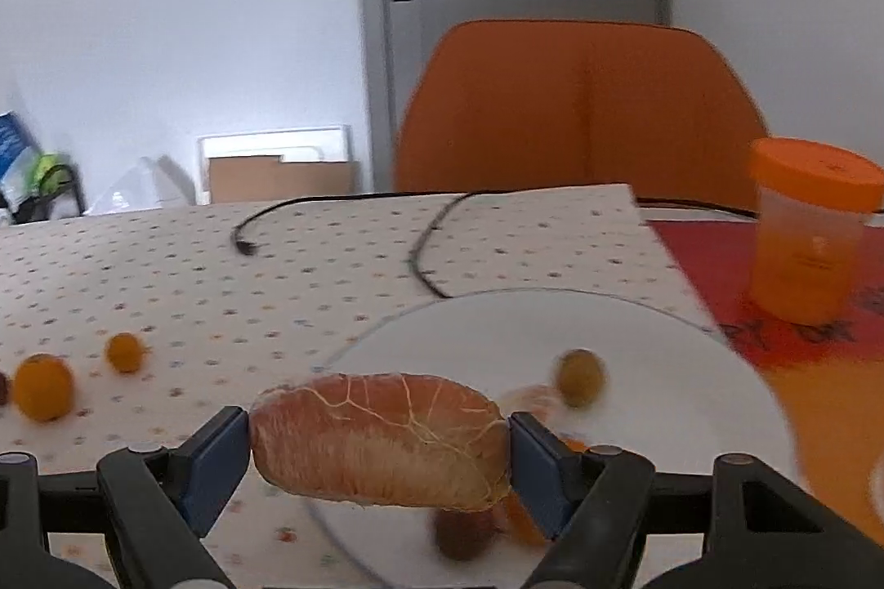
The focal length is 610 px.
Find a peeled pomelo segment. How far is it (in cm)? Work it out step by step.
Location: (379, 452)
Opposite edges: (380, 506), (390, 373)
Span in pixels = √((390 - 380)² + (506 - 373)²) = 133 px
True span ≈ 3.0 cm
Depth = focal length · true span / span in pixels = 610 · 3.0 / 133 = 13.8 cm
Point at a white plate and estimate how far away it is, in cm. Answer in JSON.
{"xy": [673, 340], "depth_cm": 28.2}
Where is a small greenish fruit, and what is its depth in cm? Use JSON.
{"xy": [579, 377], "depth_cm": 27.7}
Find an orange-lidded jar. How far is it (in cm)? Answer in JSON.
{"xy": [812, 242], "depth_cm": 31.6}
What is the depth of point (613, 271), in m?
0.421
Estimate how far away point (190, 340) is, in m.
0.374
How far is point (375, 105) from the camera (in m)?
1.704
